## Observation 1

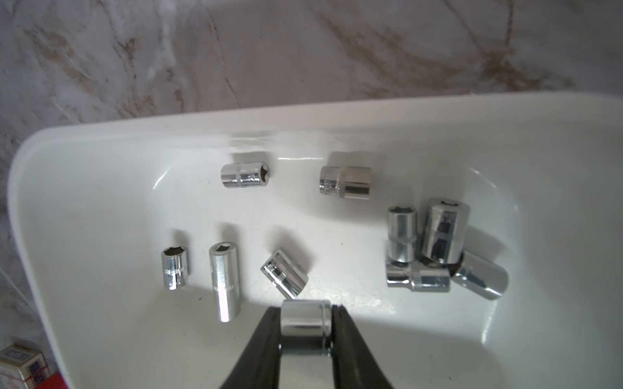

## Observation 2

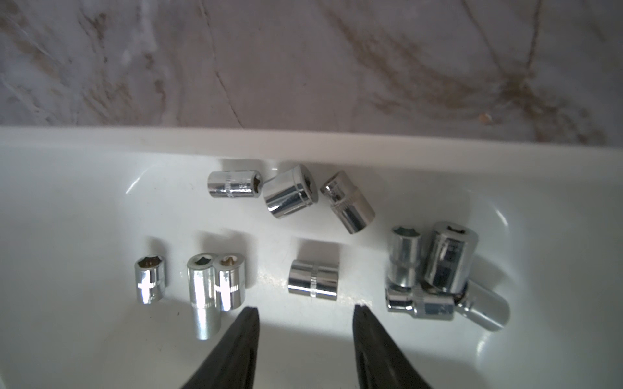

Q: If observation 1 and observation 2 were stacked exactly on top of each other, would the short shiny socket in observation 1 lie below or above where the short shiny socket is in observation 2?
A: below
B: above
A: A
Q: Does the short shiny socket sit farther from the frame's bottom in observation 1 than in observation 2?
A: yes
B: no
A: B
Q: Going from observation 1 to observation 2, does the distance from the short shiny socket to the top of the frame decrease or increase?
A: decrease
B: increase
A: A
